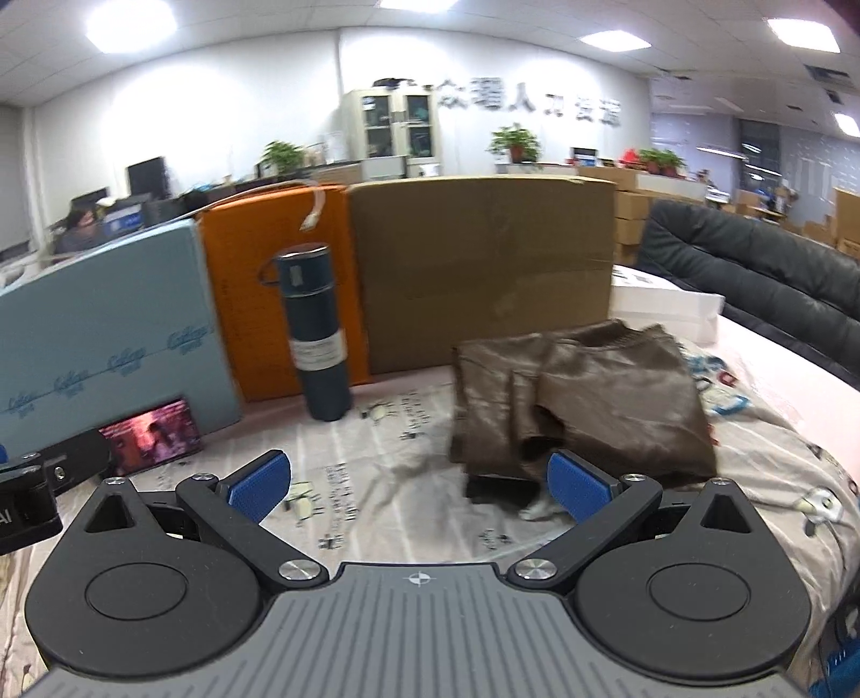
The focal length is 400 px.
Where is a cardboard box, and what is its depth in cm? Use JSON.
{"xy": [484, 274], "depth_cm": 57.2}
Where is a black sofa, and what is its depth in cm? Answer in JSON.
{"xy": [753, 269], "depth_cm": 118.9}
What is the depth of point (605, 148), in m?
4.370
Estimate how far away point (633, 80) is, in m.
4.071
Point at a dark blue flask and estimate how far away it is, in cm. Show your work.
Pixel: (317, 333)
Endpoints: (288, 338), (341, 329)
Span in the image = sqrt((341 - 288)**2 + (338 - 329)**2) = 54 px
Physical span ~ 6.5 cm
Distance = focal length * physical span / span in the image = 400 * 6.5 / 54 = 48.1 cm
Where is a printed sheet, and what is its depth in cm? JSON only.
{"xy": [387, 484], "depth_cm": 38.4}
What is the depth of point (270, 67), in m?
2.949
